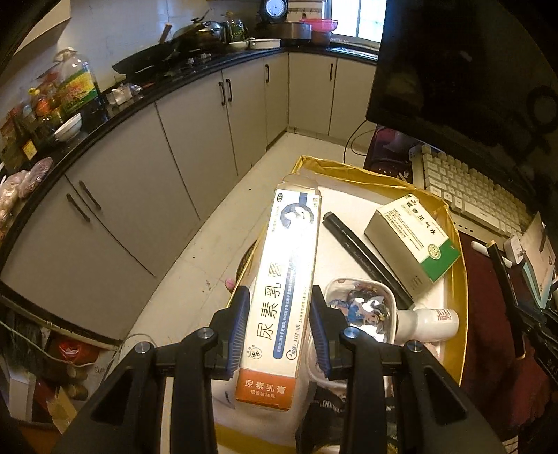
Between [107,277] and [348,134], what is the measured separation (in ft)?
5.764

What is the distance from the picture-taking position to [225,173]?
45.40 inches

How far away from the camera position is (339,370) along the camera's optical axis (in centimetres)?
6.4

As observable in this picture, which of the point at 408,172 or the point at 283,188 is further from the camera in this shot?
the point at 408,172

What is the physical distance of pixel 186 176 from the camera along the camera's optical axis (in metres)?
0.869

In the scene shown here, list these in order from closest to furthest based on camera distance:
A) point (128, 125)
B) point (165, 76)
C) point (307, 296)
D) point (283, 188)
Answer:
point (307, 296), point (283, 188), point (128, 125), point (165, 76)

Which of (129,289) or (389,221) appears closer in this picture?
(389,221)

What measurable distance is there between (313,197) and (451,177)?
1.049 ft

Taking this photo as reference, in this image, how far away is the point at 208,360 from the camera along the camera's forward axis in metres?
0.067

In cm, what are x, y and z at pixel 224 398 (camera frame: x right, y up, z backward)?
(-4.8, -14.3, -14.5)

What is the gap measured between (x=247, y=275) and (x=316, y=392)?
115 mm

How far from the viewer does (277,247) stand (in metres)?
0.121

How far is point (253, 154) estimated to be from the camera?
4.425ft

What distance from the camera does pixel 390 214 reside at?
208 mm

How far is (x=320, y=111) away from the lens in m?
1.419

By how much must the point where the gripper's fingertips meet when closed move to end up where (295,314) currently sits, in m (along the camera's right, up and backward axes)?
(0.009, -0.005, 0.026)

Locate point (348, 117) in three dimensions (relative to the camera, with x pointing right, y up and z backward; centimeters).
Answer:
(51.8, 87.7, -136.4)

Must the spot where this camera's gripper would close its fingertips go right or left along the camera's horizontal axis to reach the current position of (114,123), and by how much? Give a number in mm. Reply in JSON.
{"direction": "left", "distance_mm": 497}

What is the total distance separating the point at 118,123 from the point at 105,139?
0.209ft

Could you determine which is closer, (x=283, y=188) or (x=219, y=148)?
(x=283, y=188)

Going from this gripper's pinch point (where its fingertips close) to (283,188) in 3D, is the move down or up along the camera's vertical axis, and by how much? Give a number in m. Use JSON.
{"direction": "up", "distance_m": 0.065}

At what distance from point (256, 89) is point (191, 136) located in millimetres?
541

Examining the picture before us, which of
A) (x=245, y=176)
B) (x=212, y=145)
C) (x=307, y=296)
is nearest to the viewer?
(x=307, y=296)

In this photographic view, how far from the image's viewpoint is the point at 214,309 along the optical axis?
90.4cm

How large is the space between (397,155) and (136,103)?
74.6 centimetres

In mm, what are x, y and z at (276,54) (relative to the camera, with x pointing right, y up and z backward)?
(-12, 1155, -1005)

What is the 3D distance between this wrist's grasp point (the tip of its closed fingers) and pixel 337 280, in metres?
0.077
